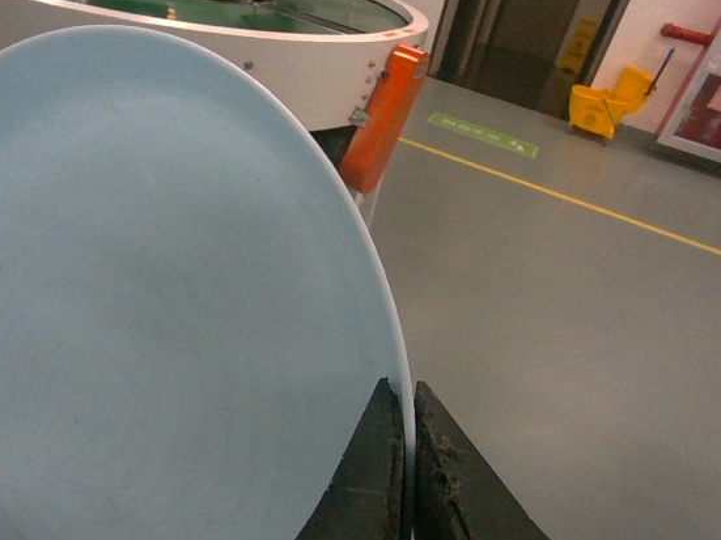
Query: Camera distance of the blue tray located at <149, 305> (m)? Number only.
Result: 0.131
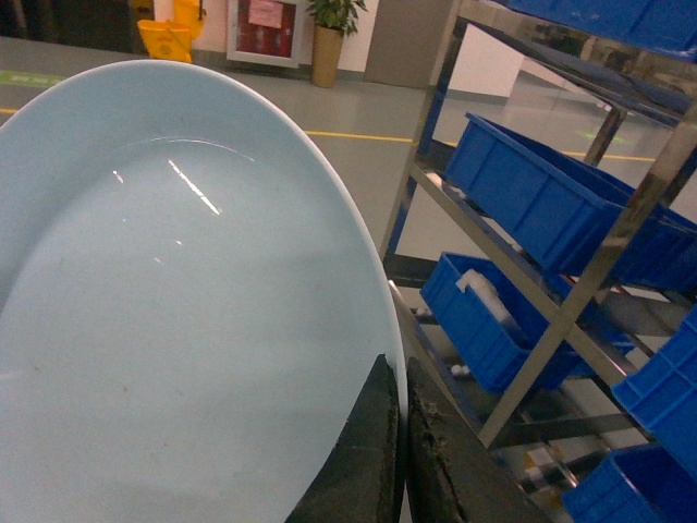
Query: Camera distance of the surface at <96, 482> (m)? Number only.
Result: 0.129
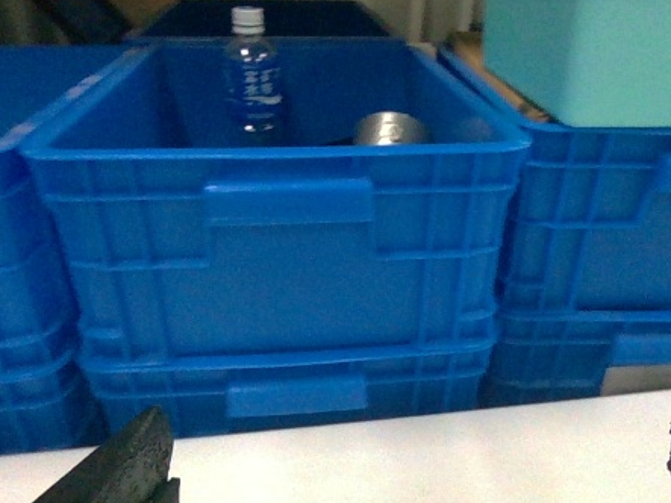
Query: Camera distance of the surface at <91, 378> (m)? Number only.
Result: 0.446
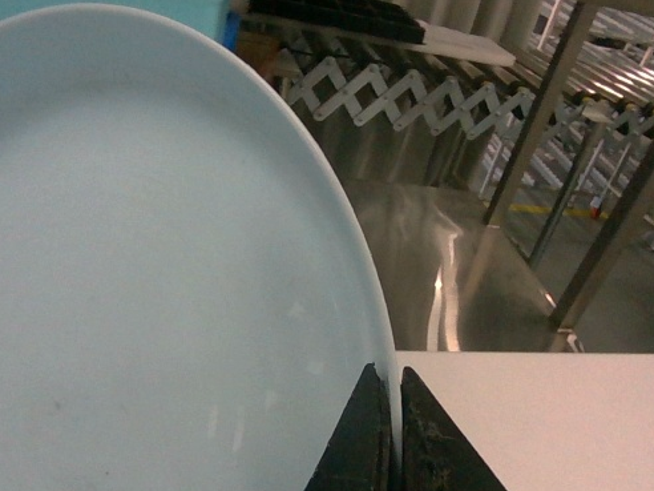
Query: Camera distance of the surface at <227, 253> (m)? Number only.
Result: 0.121
